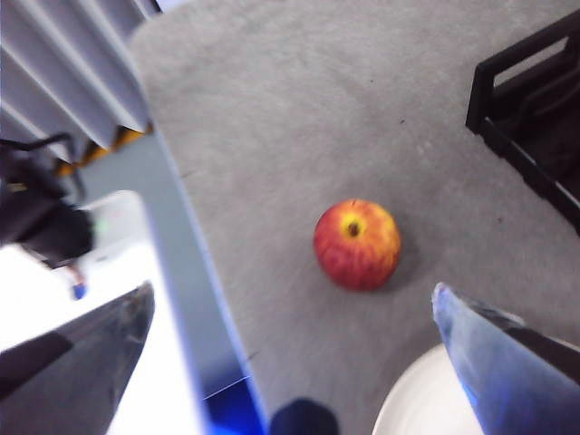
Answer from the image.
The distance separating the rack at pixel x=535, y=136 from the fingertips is 13.4 in.
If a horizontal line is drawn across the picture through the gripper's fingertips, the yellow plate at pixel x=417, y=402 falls below it.
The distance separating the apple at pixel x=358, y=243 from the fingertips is 7.3 in.
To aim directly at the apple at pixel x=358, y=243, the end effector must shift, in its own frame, down.
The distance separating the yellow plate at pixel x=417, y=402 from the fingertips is 8.7 in.
